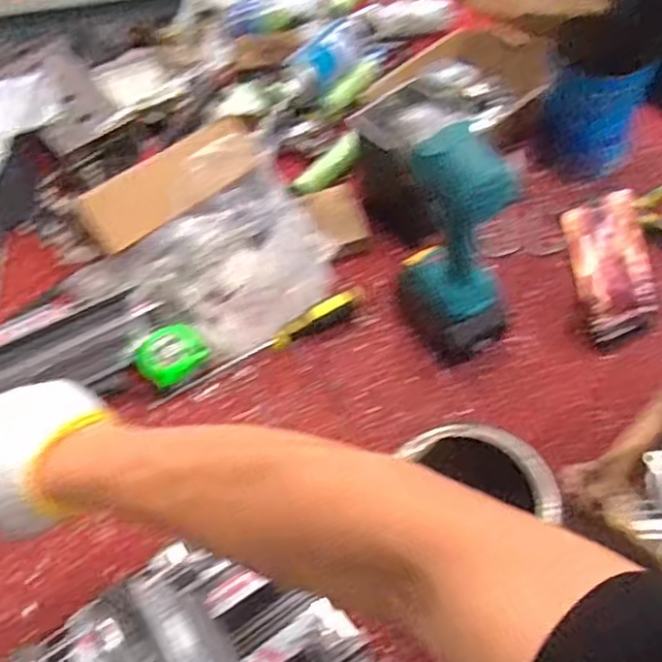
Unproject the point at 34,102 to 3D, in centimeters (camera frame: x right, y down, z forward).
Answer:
(-34.7, -26.9, 82.2)

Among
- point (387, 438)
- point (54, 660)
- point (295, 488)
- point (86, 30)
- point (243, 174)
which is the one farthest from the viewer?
point (86, 30)

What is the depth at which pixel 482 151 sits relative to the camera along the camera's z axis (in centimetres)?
54.2

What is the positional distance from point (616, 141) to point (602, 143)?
0.051 ft

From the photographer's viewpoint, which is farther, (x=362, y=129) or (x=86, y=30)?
(x=86, y=30)

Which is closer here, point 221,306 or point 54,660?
point 54,660

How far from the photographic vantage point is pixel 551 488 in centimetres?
48.0

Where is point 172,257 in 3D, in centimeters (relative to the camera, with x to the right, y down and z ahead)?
(-17.2, -8.0, 75.9)

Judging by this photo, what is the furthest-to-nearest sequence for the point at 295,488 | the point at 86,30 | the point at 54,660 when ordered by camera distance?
the point at 86,30 → the point at 54,660 → the point at 295,488

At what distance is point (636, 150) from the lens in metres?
0.774

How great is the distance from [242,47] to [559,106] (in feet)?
1.380

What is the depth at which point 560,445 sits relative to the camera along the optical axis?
2.086ft

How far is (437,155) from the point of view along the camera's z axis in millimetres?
543

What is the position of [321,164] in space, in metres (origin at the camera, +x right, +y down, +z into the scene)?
(-0.011, -0.199, 0.825)

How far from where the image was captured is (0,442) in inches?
18.46

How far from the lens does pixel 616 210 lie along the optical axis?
63.4 centimetres

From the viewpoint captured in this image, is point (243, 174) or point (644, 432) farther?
point (243, 174)

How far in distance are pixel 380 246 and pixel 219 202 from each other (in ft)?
0.608

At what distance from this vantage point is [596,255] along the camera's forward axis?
25.45 inches

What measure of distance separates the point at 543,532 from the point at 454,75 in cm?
71.2

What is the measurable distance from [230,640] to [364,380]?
11.42 inches

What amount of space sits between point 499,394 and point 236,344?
0.271 metres

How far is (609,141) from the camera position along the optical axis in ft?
2.555
